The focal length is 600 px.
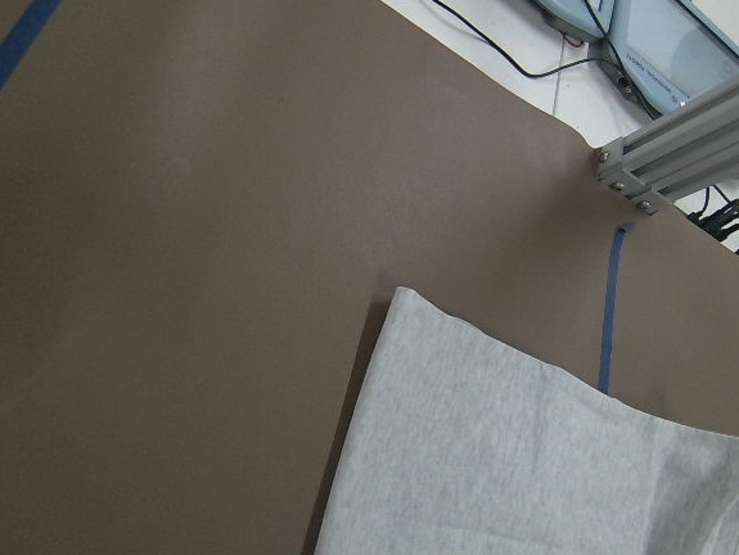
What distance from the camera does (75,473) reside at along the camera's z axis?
24.6 cm

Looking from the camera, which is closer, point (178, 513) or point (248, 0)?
point (178, 513)

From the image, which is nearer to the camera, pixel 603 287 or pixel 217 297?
pixel 217 297

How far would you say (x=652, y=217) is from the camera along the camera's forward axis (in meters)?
0.498

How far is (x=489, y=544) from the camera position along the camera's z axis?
331mm

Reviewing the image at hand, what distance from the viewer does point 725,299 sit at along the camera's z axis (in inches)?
20.65

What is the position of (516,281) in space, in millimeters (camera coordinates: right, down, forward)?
(99, 3, 401)

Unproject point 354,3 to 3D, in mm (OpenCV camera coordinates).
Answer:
(-10, -181, 400)

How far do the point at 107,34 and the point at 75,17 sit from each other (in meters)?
0.016

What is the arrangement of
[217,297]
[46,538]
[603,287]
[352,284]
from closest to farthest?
[46,538], [217,297], [352,284], [603,287]

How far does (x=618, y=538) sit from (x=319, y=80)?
348 mm

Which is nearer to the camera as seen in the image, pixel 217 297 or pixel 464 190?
pixel 217 297

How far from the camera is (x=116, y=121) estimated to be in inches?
11.71

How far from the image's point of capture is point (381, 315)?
34.2 cm

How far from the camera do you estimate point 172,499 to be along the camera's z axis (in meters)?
0.261

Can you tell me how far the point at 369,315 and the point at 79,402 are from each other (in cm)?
15.2

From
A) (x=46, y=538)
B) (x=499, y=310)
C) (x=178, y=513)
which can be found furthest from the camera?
(x=499, y=310)

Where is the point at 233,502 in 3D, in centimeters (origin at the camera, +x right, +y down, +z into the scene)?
(-6.2, 10.3, 27.3)

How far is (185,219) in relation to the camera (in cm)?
30.0

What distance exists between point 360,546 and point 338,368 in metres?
0.089

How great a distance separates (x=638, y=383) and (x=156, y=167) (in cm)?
35.7

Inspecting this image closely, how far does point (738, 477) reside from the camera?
455 mm

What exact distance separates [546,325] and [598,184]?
0.141 metres
